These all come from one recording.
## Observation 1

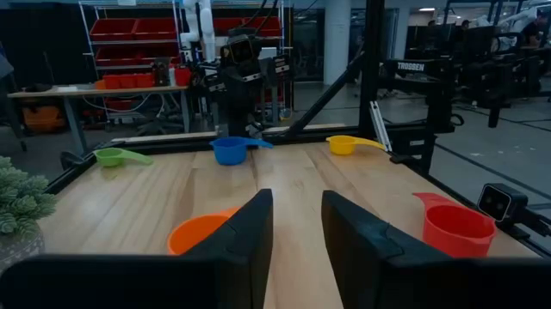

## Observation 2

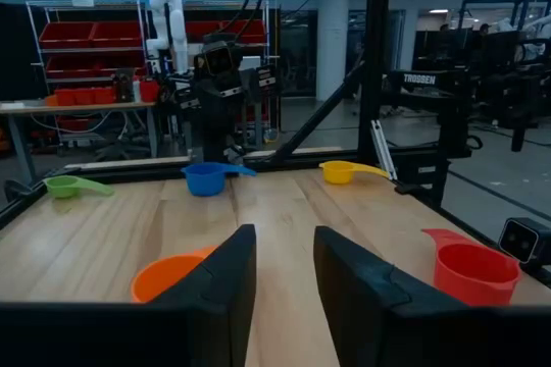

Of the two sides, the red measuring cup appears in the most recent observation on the right.
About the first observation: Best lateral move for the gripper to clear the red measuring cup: left.
